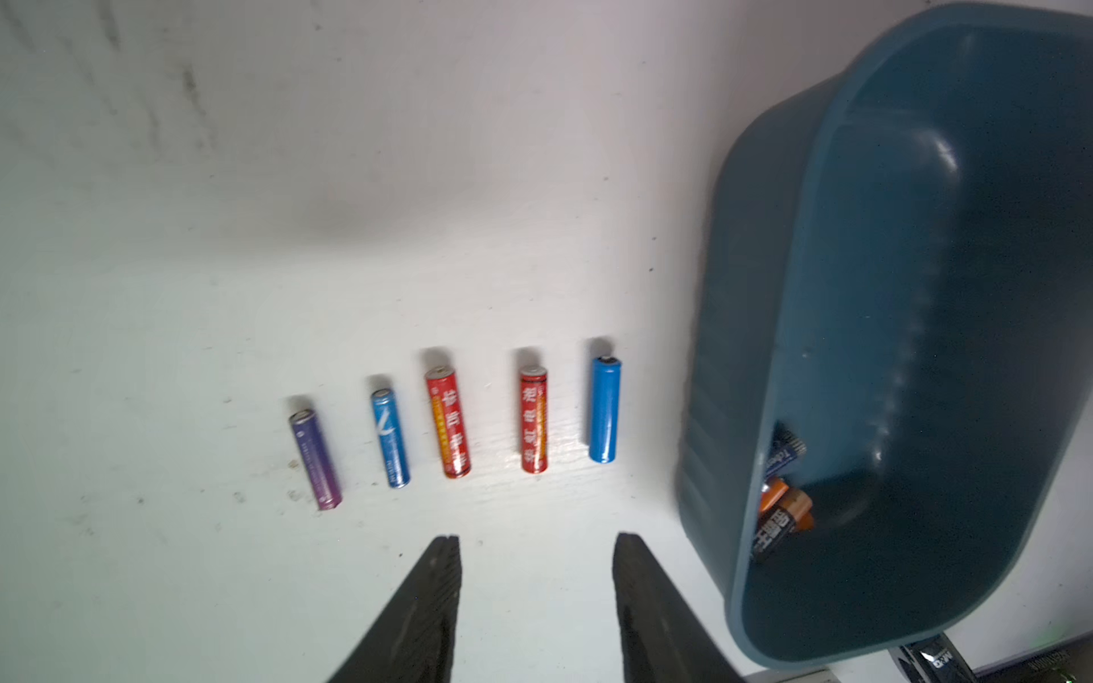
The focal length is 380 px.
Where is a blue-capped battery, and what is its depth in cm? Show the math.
Pixel: (389, 430)
Endpoints: (381, 389), (399, 487)
Apparent span = √((399 − 381)² + (487 − 389)²) = 100 px
True span ≈ 4.4 cm
Distance from the camera = focal length × true span / apparent span = 380 × 4.4 / 100 = 16.7 cm
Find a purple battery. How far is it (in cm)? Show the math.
Pixel: (305, 420)
Endpoints: (300, 411), (333, 508)
Apparent span = √((333 − 300)² + (508 − 411)²) = 102 px
True span ≈ 4.4 cm
Distance from the camera = focal length × true span / apparent span = 380 × 4.4 / 102 = 16.4 cm
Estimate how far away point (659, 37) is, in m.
0.155
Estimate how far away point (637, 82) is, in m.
0.158
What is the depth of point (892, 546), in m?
0.222
